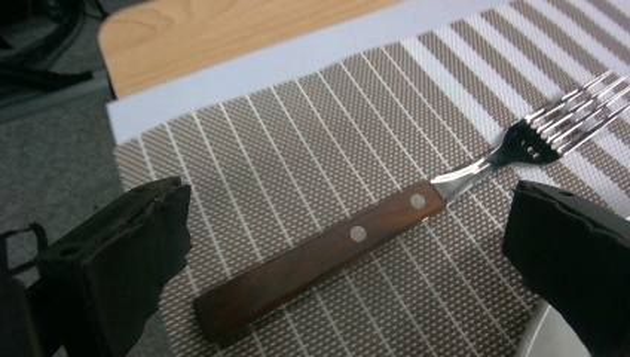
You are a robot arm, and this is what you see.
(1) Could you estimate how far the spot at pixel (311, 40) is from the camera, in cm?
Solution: 17.5cm.
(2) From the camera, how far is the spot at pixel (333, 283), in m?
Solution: 0.119m.
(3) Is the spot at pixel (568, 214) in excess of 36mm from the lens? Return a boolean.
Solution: True
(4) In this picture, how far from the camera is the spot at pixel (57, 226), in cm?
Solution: 77.1cm.
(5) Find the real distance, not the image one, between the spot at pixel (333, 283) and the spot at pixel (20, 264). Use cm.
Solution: 92.8cm.
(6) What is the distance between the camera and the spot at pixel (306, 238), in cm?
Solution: 12.7cm.
